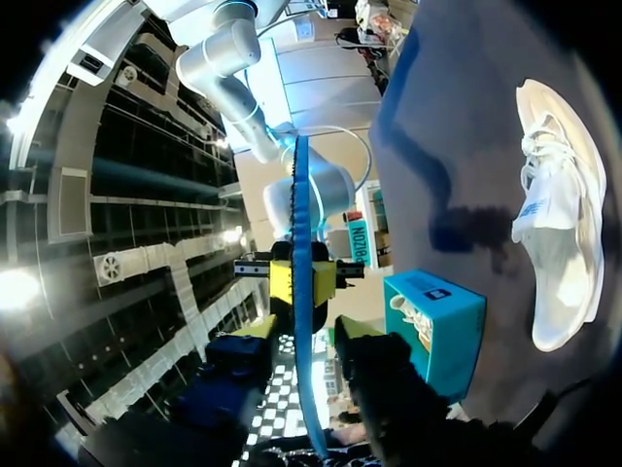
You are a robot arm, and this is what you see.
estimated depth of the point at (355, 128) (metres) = 1.96
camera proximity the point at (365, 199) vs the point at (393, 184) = point at (393, 184)
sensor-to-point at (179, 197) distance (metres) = 5.16
